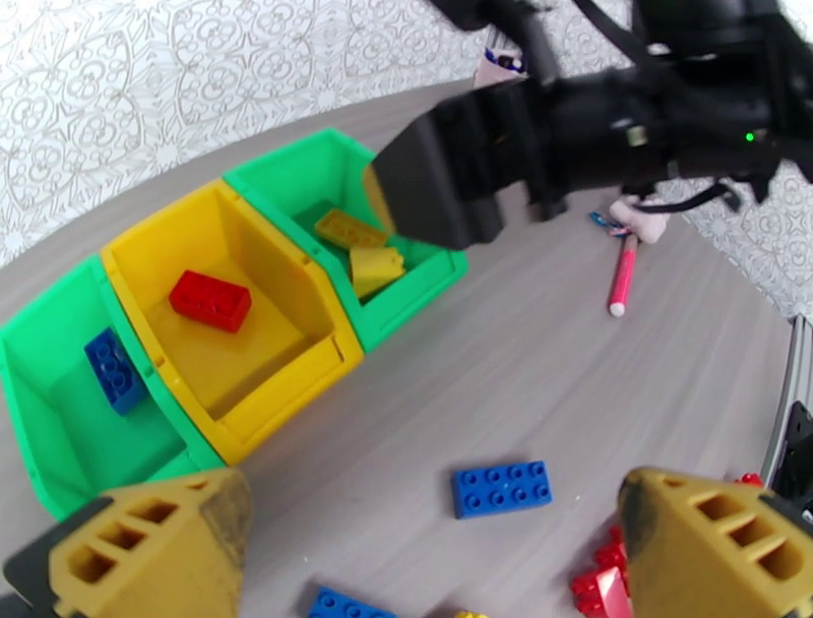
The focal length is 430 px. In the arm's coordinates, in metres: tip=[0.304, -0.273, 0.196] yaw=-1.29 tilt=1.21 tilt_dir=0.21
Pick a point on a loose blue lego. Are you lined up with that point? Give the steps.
Loose blue lego: at (500, 488)
Spot straight below the gripper: (375, 563)
Error right in the picture ≈ 0.078 m
Error up in the picture ≈ 0.050 m
Picture right, in the arm's axes = (cos(yaw), sin(yaw)) = (cos(-1.29), sin(-1.29)) = (0.277, -0.961)
Picture up, in the arm's axes = (-sin(yaw), cos(yaw)) = (0.961, 0.277)
Move = error right × picture right + error up × picture up = 0.078 × (0.277, -0.961) + 0.050 × (0.961, 0.277) = (0.070, -0.061) m
New position = tip + move = (0.304, -0.273) + (0.070, -0.061) = (0.374, -0.334) m
Length of the move = √(0.070² + (-0.061)²) = 0.093 m
Lined up (within 0.02 m)? 0.093 ≥ 0.02, so no
